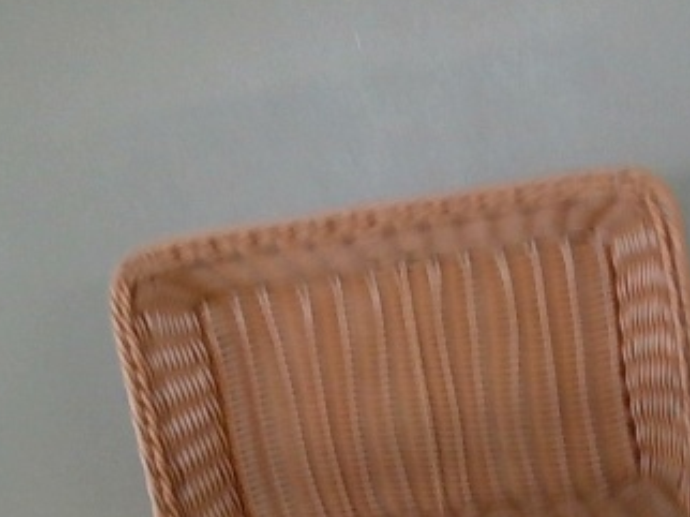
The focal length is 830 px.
Q: How far is point column 438, row 260 from where the picture was taken, in mm?
A: 545
Q: What's the z-distance of point column 517, row 320 from the camera, in mm?
A: 539
Q: In this picture, how far from the camera is point column 196, row 385, in mm?
A: 557
Q: Compute the depth of point column 397, row 282 in camera coordinates. Answer in mm.
A: 551
Q: depth of point column 309, row 391
Answer in mm.
A: 561
Q: Along the viewing direction, how far away is point column 517, row 89, in mm?
A: 542
Q: Could you work out the distance between point column 517, row 89 and point column 309, row 391, in mm?
A: 241
